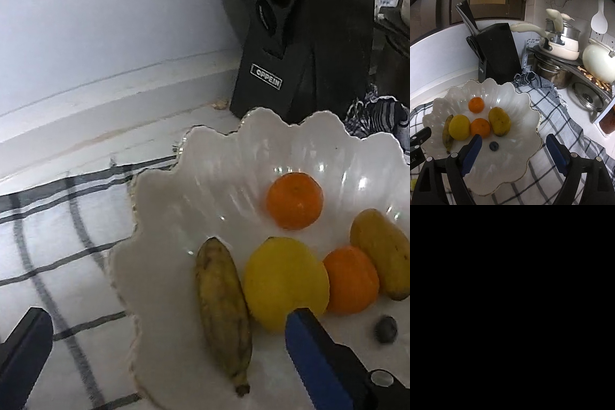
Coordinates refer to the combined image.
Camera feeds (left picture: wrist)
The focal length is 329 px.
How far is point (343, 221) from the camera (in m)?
0.253
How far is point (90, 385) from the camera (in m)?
0.195
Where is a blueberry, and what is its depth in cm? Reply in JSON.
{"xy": [385, 331], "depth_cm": 18.7}
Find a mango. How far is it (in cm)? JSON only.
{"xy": [384, 253], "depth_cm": 20.3}
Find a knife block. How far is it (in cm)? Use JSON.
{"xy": [306, 37], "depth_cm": 23.3}
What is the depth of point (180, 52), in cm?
32.8
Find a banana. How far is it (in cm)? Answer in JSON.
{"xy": [223, 306], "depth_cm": 19.3}
